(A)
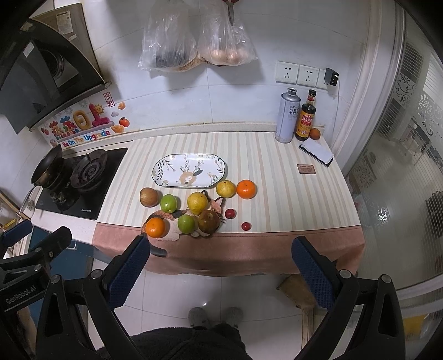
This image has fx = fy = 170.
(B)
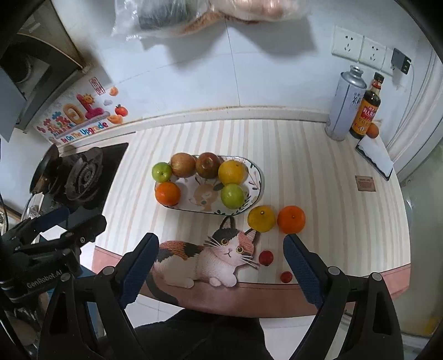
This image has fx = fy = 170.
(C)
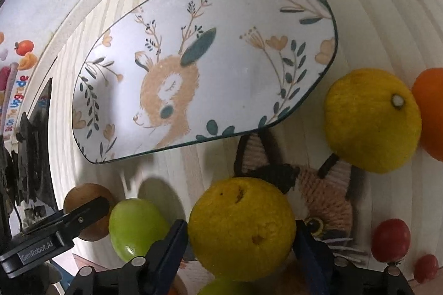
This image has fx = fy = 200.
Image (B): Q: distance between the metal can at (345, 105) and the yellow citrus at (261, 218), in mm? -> Approx. 370 millimetres.
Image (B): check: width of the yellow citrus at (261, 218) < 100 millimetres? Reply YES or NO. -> YES.
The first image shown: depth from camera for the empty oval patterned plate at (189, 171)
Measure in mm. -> Approx. 631 millimetres.
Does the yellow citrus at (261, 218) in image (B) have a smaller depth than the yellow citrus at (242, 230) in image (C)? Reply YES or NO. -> NO.
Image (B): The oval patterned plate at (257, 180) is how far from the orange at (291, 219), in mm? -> Approx. 125 millimetres.
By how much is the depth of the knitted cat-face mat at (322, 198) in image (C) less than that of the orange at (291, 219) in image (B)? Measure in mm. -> 198 millimetres.
